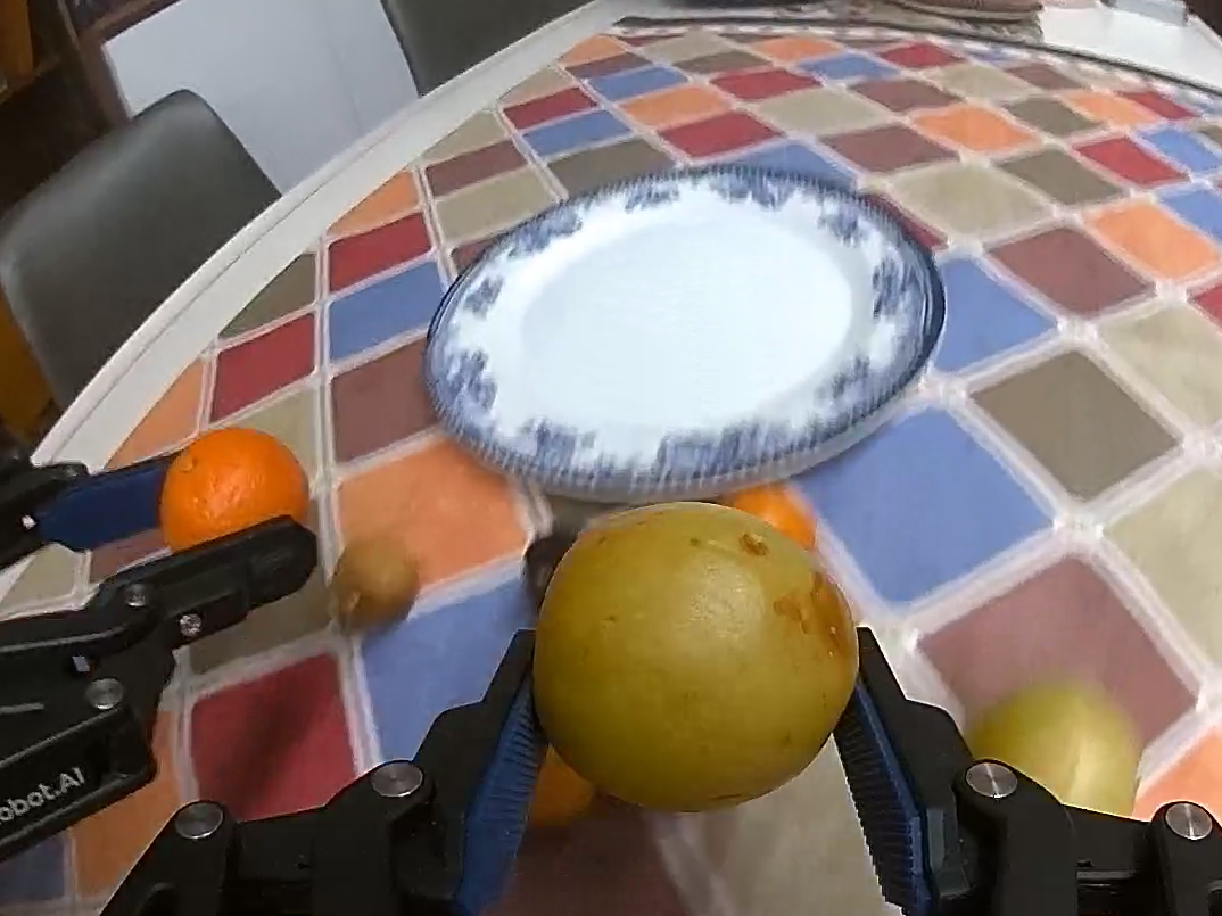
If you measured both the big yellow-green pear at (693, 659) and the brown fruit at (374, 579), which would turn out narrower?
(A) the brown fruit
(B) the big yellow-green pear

(A)

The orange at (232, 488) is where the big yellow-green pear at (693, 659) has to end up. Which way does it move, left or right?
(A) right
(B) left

(B)

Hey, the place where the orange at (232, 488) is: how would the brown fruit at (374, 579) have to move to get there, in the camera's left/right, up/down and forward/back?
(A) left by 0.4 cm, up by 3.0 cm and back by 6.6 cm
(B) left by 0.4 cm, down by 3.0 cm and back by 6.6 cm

(A)

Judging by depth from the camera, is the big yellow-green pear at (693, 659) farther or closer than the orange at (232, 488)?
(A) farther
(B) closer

(B)

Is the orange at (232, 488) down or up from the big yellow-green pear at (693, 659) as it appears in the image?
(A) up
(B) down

(A)

